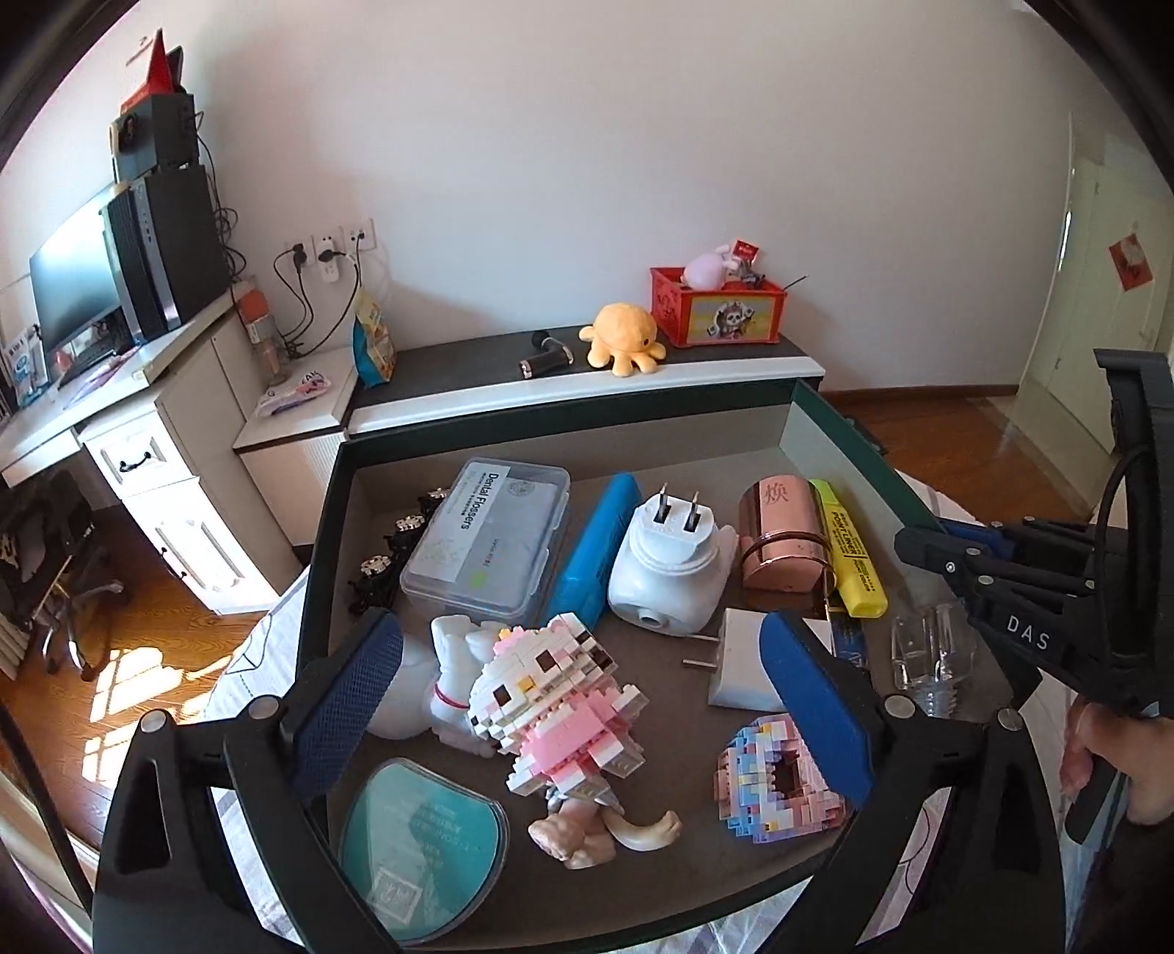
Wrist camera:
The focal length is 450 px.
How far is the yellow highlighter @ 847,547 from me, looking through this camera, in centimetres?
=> 19.5 centimetres
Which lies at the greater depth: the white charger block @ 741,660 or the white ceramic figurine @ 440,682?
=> the white charger block
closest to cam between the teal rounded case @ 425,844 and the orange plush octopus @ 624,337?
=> the teal rounded case
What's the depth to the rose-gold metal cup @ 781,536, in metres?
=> 0.183 metres
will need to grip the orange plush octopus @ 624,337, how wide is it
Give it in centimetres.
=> 17.2 centimetres
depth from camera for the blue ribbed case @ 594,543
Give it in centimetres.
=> 20.8 centimetres
